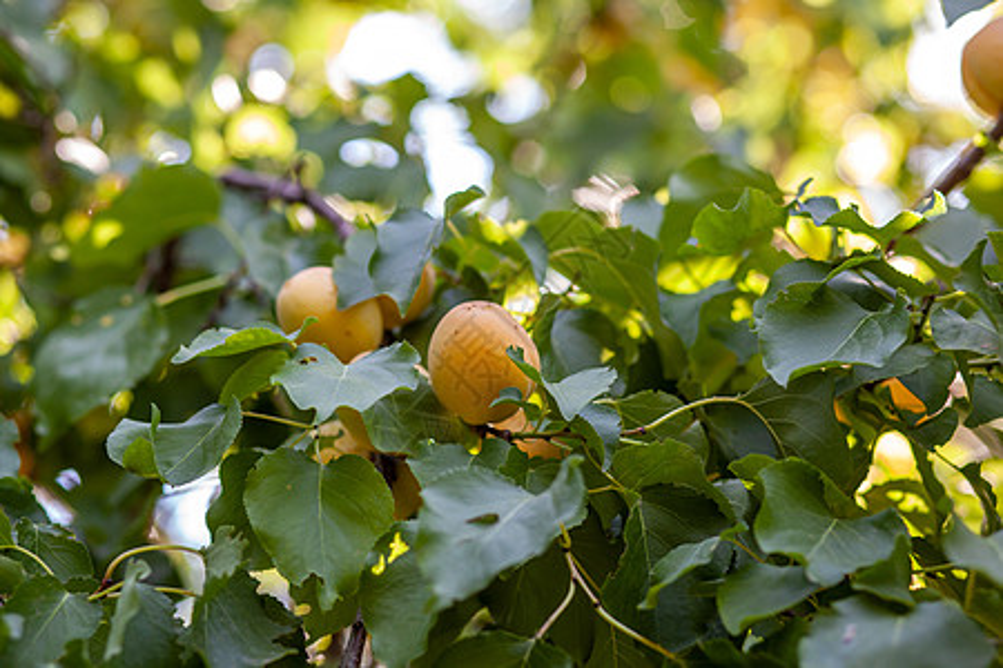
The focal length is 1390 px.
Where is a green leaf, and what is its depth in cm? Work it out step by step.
Position in the image: (491, 526)
Edges: (417, 557), (582, 486)
Size in pixels = sqrt((582 - 417)^2 + (557 - 486)^2) = 180 px
Physical size ≈ 5.4 cm
Depth = focal length * physical size / size in pixels = 1390 * 5.4 / 180 = 41.7 cm
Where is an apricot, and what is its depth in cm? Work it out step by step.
Position in the image: (478, 361)
Edges: (475, 424), (480, 301)
Size in pixels = sqrt((480 - 475)^2 + (424 - 301)^2) = 123 px
Physical size ≈ 4.4 cm
Depth = focal length * physical size / size in pixels = 1390 * 4.4 / 123 = 49.7 cm
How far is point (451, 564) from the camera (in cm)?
40.5
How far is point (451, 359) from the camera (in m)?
0.51
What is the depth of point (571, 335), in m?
0.56
